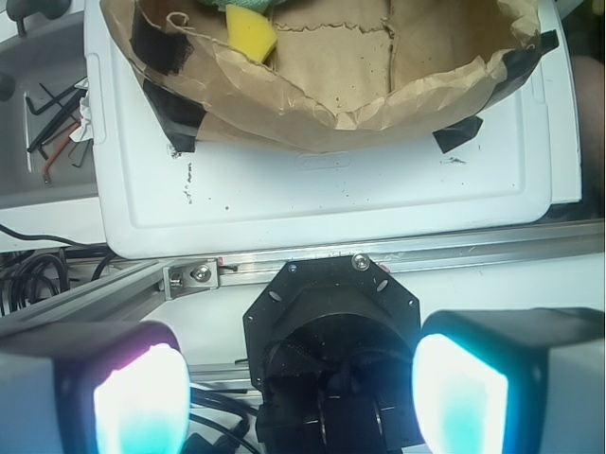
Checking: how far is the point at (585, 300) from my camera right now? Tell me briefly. About 27.5 centimetres from the camera.
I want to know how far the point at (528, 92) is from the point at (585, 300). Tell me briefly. Best guess: 20.8 centimetres.
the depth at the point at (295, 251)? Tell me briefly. 26.6 centimetres.
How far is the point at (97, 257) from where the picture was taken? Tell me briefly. Looks like 27.0 centimetres.
